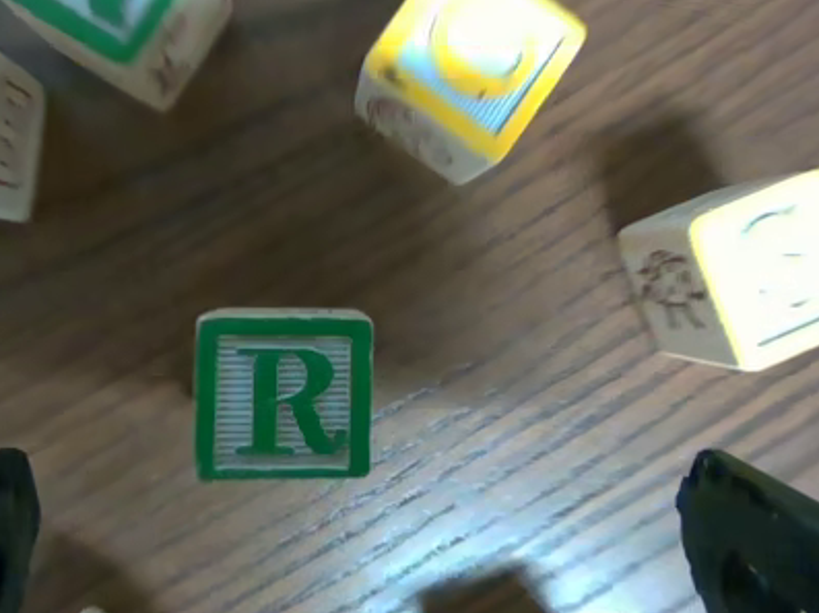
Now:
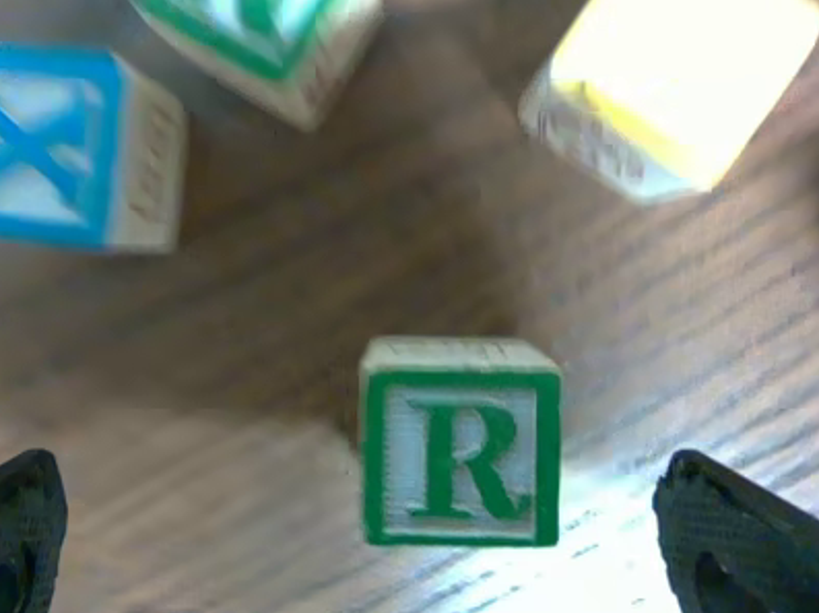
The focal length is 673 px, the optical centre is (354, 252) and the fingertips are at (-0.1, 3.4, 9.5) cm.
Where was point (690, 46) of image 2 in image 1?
[480, 48]
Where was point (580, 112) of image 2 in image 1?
[398, 101]
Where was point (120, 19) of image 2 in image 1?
out of view
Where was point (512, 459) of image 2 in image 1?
[330, 399]
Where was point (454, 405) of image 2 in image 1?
[279, 352]
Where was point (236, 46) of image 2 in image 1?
[85, 29]
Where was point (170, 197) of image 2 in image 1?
[27, 170]
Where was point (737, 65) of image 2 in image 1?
[517, 65]
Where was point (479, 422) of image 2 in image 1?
[301, 366]
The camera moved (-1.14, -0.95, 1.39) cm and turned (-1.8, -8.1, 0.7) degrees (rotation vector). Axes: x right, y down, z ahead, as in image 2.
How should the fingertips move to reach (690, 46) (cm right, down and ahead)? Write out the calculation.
Same point in image 1: (480, 48)
Lens distortion: small
Without the rotation = (480, 48) rotated by (1.8, 8.1, -0.7) degrees = (581, 14)
Parallax in x = 581 - 690 = -109 px
Pixels from centre = 581 - 354 = 227 px
Depth = (focal length · move right - pixels from centre · move ahead) / parallax = (673 · (-1.14) - 227 · 1.39) / (-109) = (-767.22 - 315.53) / (-109) = -1082.75 / (-109) = 9.9 cm
Right of the camera = (x - centre x) · depth / focal length = (690 - 354) · 9.9 / 673 = 4.9 cm
Down from the camera = (y - centre y) · depth / focal length = (46 - 252) · 9.9 / 673 = -3.0 cm
From the fingertips = (right, down, depth) - fingertips = (4.9, -3.0, 9.9) - (-0.1, 3.4, 9.5) = (5.0, -6.4, 0.4) cm
Between the fingers? no
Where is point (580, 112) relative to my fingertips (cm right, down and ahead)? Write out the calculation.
Same point in image 1: (398, 101)
Lens distortion: small
Without the rotation = (398, 101) rotated by (1.8, 8.1, -0.7) degrees = (494, 74)
Parallax in x = 494 - 580 = -86 px
Pixels from centre = 494 - 354 = 140 px
Depth = (focal length · move right - pixels from centre · move ahead) / parallax = (673 · (-1.14) - 140 · 1.39) / (-86) = (-767.22 - 194.6) / (-86) = -961.82 / (-86) = 11.2 cm
Right of the camera = (x - centre x) · depth / focal length = (580 - 354) · 11.2 / 673 = 3.8 cm
Down from the camera = (y - centre y) · depth / focal length = (112 - 252) · 11.2 / 673 = -2.3 cm
From the fingertips = (right, down, depth) - fingertips = (3.8, -2.3, 11.2) - (-0.1, 3.4, 9.5) = (3.9, -5.7, 1.7) cm
Between the fingers? no
